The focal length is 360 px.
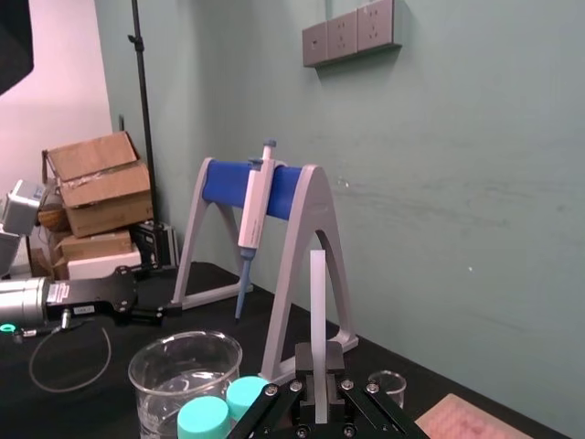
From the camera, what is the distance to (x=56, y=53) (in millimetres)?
2122

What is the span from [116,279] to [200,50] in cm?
112.3

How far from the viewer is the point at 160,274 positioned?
0.506m

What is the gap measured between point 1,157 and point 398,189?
235.7cm

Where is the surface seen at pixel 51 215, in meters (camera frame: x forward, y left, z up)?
(1.919, 1.315, 0.054)

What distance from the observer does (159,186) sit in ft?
6.022

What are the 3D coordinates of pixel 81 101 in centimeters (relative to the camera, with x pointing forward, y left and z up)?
(224.5, 134.9, 77.7)

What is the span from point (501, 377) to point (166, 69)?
1.620 metres

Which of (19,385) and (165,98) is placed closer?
(19,385)

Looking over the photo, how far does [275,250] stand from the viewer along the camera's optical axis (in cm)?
116.7

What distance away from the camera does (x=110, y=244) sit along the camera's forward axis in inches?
66.08

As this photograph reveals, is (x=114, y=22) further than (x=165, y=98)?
Yes

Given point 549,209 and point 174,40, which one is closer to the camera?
point 549,209

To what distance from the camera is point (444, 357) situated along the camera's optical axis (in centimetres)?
75.9

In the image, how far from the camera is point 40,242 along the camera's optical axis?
230.2cm

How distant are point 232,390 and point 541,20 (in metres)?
0.663

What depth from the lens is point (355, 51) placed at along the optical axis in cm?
75.9
